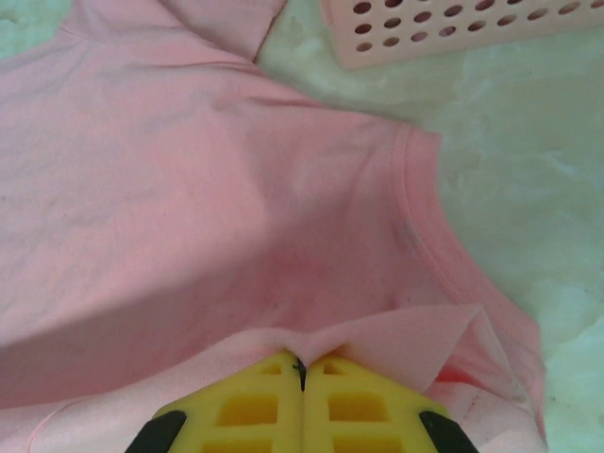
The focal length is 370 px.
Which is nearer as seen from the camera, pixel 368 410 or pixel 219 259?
pixel 368 410

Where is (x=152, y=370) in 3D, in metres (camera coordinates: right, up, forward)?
(-0.087, -0.081, 0.214)

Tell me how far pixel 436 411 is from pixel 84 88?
302mm

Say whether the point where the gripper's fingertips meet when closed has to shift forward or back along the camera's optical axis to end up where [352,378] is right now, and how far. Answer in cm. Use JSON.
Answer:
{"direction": "back", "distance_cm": 1.8}

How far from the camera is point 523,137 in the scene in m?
0.200

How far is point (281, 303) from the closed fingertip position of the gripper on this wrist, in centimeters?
11.4

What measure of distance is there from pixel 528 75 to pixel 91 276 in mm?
288

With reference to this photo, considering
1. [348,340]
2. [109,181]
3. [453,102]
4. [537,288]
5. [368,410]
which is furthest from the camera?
[109,181]

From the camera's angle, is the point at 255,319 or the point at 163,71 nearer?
the point at 255,319

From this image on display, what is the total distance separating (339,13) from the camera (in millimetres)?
175

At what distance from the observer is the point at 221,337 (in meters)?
0.210

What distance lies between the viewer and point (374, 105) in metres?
0.220

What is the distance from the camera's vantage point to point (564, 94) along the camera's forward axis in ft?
0.656

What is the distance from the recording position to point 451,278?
0.184 metres

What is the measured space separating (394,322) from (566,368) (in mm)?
133

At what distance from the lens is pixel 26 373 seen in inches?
9.02

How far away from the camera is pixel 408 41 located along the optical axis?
200mm

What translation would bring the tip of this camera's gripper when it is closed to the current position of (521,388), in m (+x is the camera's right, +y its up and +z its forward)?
(0.088, -0.029, 0.056)

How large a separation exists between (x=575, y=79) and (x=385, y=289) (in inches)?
6.09

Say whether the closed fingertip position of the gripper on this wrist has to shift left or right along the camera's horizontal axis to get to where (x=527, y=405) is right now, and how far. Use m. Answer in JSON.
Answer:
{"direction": "right", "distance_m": 0.091}

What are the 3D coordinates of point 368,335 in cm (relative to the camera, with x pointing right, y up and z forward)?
(1.7, -2.7, 9.4)

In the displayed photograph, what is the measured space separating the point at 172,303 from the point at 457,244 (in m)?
0.163

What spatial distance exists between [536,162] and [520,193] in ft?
0.063

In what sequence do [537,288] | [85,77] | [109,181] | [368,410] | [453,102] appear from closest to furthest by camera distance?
[368,410] < [537,288] < [453,102] < [109,181] < [85,77]

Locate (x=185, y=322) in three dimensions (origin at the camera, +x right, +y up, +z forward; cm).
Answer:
(-6.8, -5.4, 21.6)

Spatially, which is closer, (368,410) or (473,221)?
(368,410)

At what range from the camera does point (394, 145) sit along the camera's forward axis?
20.0cm
